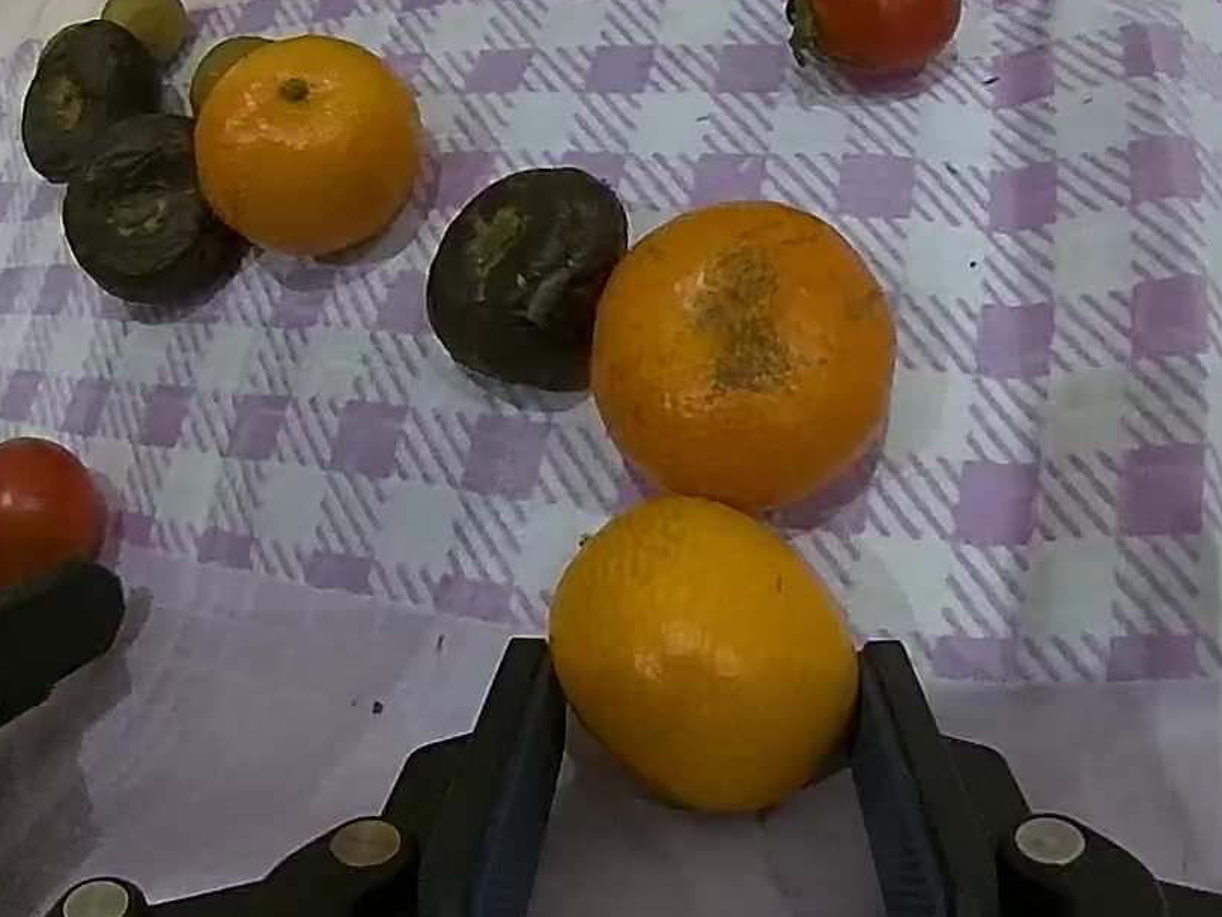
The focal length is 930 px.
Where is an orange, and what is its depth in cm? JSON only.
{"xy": [703, 652], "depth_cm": 10.1}
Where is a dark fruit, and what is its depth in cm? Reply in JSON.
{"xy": [536, 244], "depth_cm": 13.1}
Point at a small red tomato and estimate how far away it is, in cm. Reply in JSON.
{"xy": [26, 502], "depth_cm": 13.7}
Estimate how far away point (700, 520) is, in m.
0.113
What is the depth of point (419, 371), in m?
0.155
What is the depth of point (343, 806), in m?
0.132
